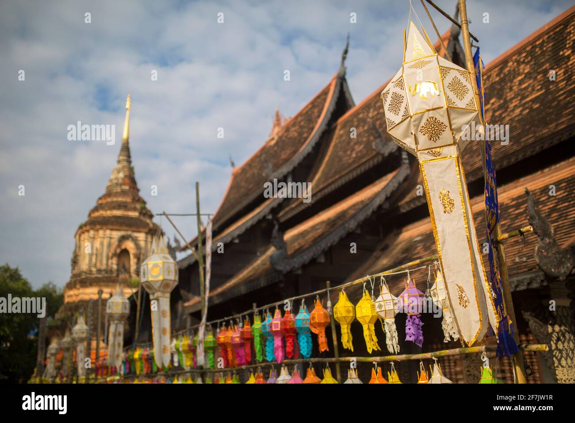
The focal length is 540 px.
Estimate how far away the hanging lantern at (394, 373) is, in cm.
607.8
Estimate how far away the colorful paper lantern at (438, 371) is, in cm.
538.3
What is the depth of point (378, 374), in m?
6.20
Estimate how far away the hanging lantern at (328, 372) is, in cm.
700.0
